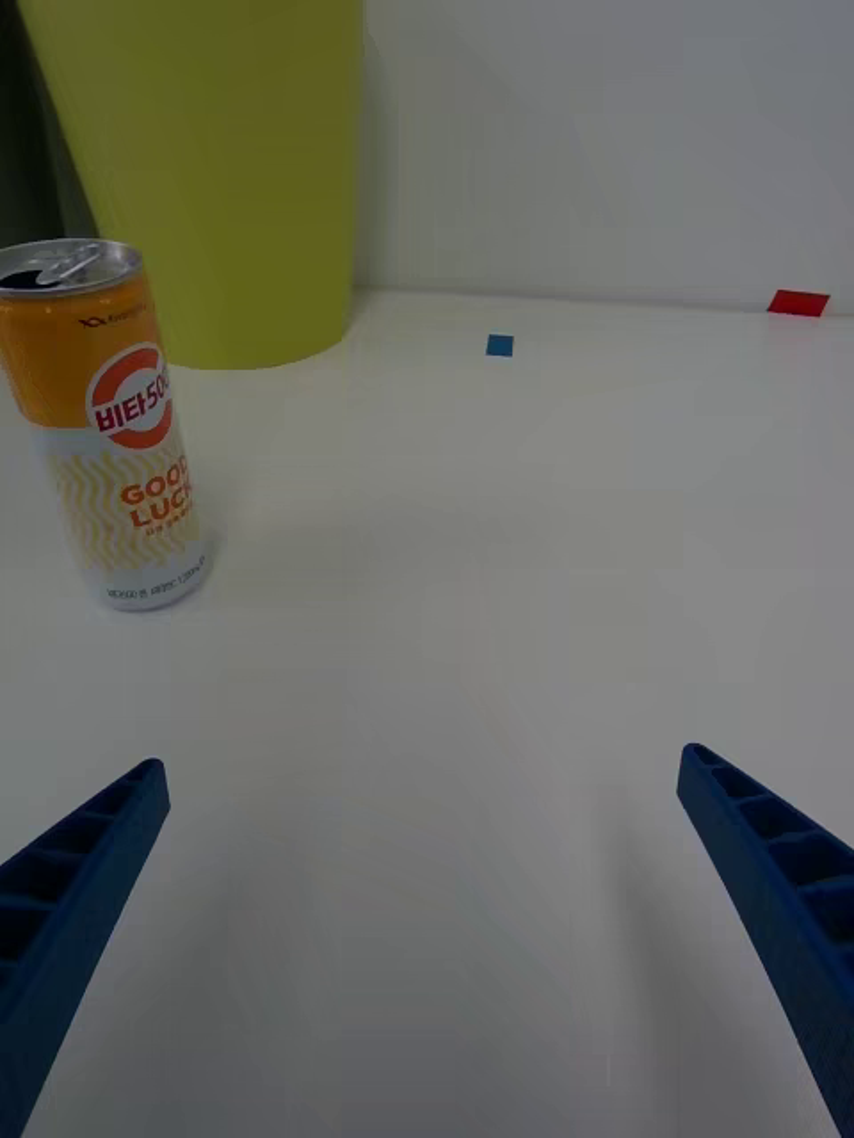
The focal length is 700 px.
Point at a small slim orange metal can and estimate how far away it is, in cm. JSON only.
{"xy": [123, 425], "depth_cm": 23.4}
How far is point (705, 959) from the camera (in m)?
0.190
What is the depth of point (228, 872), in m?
0.205
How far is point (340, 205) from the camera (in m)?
0.442
